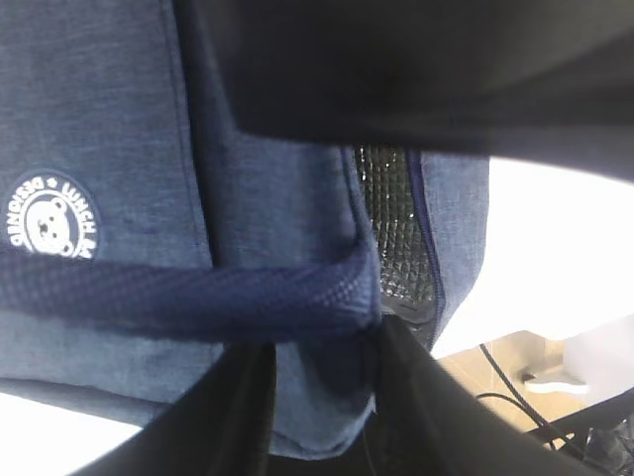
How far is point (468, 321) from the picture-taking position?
0.408 metres

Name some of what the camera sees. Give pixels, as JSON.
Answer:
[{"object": "handle strap", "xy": [199, 298]}]

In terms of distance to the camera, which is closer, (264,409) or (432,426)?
(432,426)

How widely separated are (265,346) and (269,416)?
0.055 feet

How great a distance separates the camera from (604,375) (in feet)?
4.163

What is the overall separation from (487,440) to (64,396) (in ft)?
0.553

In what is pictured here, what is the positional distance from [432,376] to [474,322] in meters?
0.346

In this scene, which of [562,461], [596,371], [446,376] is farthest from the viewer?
[596,371]

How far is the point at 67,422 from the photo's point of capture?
0.902 feet

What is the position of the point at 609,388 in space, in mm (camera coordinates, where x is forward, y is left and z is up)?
(1265, -753, -428)

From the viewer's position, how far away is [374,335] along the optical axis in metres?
0.107

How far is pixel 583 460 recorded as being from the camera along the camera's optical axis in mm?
491

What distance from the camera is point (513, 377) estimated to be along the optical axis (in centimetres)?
141.1

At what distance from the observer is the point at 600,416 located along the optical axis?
49.8cm

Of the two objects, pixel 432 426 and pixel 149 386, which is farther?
pixel 149 386

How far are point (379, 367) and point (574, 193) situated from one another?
40.9 cm

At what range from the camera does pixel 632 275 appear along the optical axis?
1.656 feet

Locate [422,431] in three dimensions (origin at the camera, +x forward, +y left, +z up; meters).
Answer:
(0.074, -0.016, -0.032)
